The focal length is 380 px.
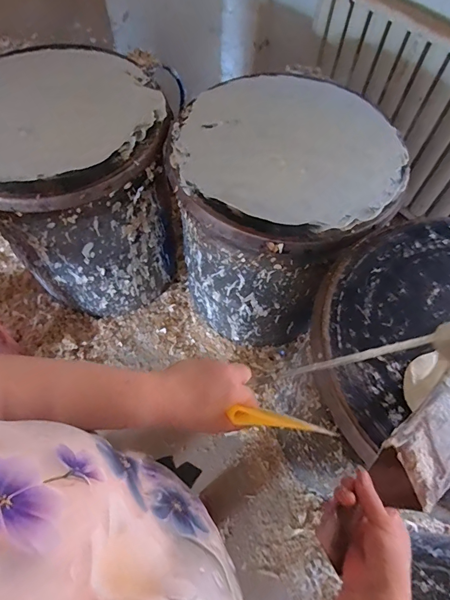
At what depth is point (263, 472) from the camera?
49.43 inches

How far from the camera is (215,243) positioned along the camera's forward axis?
0.956 meters

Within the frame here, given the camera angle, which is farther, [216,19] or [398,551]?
[216,19]

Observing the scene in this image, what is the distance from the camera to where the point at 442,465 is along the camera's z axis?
454 mm

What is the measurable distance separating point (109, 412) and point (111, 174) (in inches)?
26.81

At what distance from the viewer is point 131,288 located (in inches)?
53.60

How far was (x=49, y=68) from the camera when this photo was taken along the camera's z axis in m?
1.082

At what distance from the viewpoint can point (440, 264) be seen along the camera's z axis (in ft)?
2.490

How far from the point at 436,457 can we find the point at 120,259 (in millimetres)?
988

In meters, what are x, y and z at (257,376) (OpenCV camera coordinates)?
(0.121, 0.288, 1.433)

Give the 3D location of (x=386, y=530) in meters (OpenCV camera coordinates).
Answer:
(0.165, 0.235, 0.390)

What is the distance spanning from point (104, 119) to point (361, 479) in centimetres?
99.6

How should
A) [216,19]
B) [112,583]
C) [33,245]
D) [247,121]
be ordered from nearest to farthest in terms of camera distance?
[112,583], [247,121], [33,245], [216,19]

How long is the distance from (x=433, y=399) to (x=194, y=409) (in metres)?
0.292

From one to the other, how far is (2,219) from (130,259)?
36.8 centimetres

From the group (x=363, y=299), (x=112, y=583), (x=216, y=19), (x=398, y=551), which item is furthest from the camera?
(x=216, y=19)

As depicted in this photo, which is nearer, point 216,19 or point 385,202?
point 385,202

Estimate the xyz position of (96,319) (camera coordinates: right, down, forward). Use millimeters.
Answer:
(-495, 75, 1470)

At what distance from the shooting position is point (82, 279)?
1.229 m

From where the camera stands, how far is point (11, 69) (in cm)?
107.6

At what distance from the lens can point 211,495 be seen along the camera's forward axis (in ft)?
4.013

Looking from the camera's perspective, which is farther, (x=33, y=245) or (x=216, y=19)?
(x=216, y=19)

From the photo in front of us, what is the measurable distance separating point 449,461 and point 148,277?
1101 millimetres
